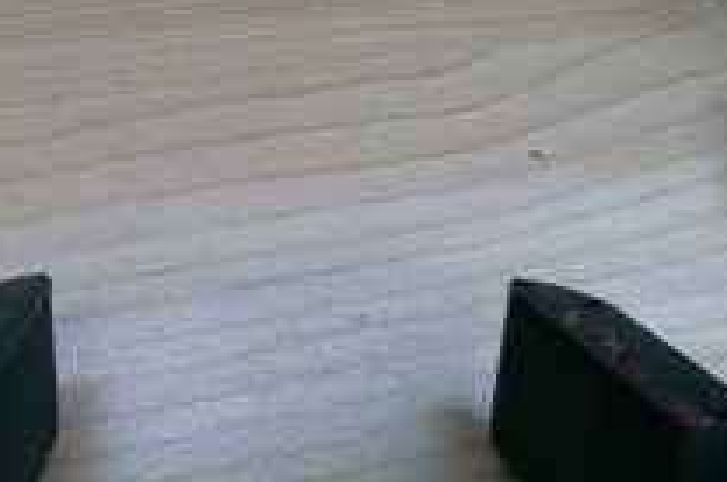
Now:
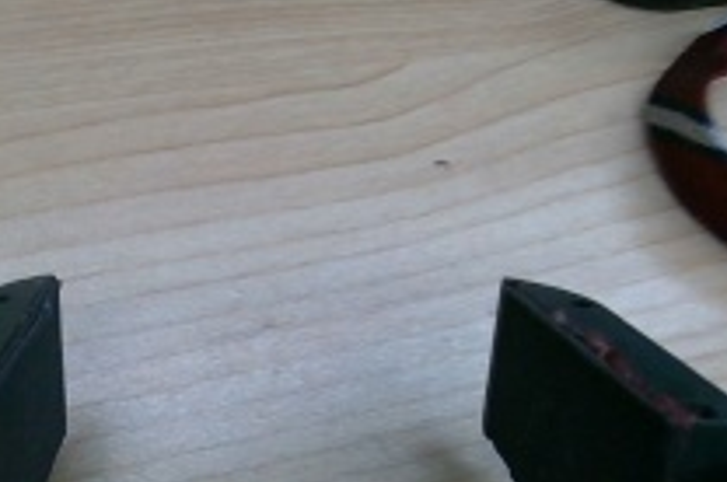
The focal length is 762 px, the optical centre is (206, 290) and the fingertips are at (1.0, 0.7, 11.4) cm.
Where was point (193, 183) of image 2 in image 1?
[278, 173]
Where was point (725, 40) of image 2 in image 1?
out of view
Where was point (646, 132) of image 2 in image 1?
out of view
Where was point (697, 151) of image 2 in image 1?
out of view
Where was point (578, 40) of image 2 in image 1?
[675, 25]
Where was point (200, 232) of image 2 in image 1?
[287, 224]
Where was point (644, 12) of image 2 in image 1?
out of view
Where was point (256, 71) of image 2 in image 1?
[338, 58]
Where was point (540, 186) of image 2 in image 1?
[642, 179]
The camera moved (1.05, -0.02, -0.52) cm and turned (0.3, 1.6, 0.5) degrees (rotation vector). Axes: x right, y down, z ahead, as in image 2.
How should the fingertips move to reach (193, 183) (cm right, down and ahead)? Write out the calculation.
Same point in image 1: (278, 173)
Lens distortion: small
With the camera's turn undone = (278, 173) rotated by (-0.3, -1.6, -0.5) degrees = (256, 177)
Parallax in x = 256 - 193 = 63 px
Pixels from centre = 256 - 206 = 50 px
Depth = (focal length * move right - pixels from centre * move ahead) / parallax = (762 * 1.05 - 50 * (-0.52)) / 63 = (800.1 - (-26)) / 63 = 826.1 / 63 = 13.1 cm
Right of the camera = (x - centre x) * depth / focal length = (193 - 206) * 13.1 / 762 = -0.2 cm
Down from the camera = (y - centre y) * depth / focal length = (183 - 290) * 13.1 / 762 = -1.8 cm
Offset = (right, down, depth) - fingertips = (-0.2, -1.8, 13.1) - (1.0, 0.7, 11.4) = (-1.2, -2.5, 1.7) cm
Between the fingers? no
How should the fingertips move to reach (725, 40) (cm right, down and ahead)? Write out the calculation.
Same point in image 1: out of view, so can't triangulate
Depth ~ 14.1 cm
Right of the camera = (x - centre x) * depth / focal length = (725 - 206) * 14.1 / 762 = 9.6 cm
Down from the camera = (y - centre y) * depth / focal length = (40 - 290) * 14.1 / 762 = -4.6 cm
Offset = (right, down, depth) - fingertips = (9.6, -4.6, 14.1) - (1.0, 0.7, 11.4) = (8.6, -5.3, 2.7) cm
Between the fingers? no
